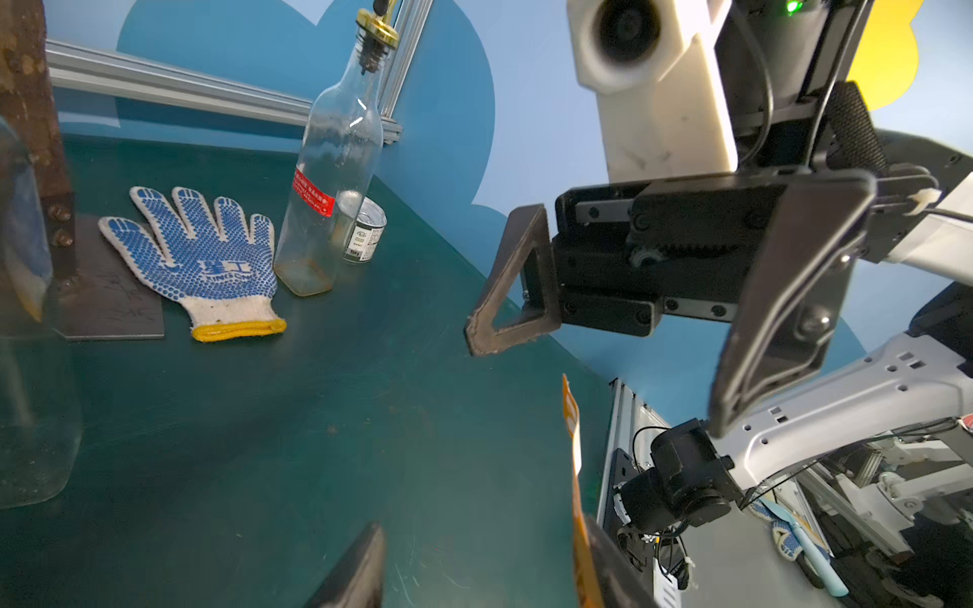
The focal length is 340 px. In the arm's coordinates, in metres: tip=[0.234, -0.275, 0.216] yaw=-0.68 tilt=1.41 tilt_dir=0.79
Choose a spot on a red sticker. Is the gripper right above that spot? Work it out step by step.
Red sticker: at (313, 194)
Spot straight below the gripper: below the picture
Gap right in the picture ≈ -0.133 m
Gap up in the picture ≈ 0.286 m
Picture right, in the arm's axes = (cos(yaw), sin(yaw)) = (cos(-0.68), sin(-0.68)) = (0.778, -0.629)
Picture up, in the arm's axes = (-sin(yaw), cos(yaw)) = (0.629, 0.778)
Move = gap right · picture right + gap up · picture up = -0.133 · (0.778, -0.629) + 0.286 · (0.629, 0.778) = (0.076, 0.306) m
New position = tip + move = (0.234, -0.275) + (0.076, 0.306) = (0.310, 0.031) m
Length of the move = √(0.076² + 0.306²) = 0.315 m
Lined up (within 0.02 m)? 0.315 ≥ 0.02, so no
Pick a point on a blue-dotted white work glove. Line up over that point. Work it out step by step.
Blue-dotted white work glove: at (211, 254)
Spot straight below the gripper: below the picture
Gap right in the picture ≈ -0.202 m
Gap up in the picture ≈ 0.271 m
Picture right, in the arm's axes = (cos(yaw), sin(yaw)) = (cos(-0.68), sin(-0.68)) = (0.778, -0.629)
Picture up, in the arm's axes = (-sin(yaw), cos(yaw)) = (0.629, 0.778)
Move = gap right · picture right + gap up · picture up = -0.202 · (0.778, -0.629) + 0.271 · (0.629, 0.778) = (0.013, 0.338) m
New position = tip + move = (0.234, -0.275) + (0.013, 0.338) = (0.247, 0.063) m
Length of the move = √(0.013² + 0.338²) = 0.338 m
Lined up already (within 0.02 m)? 0.338 ≥ 0.02, so no
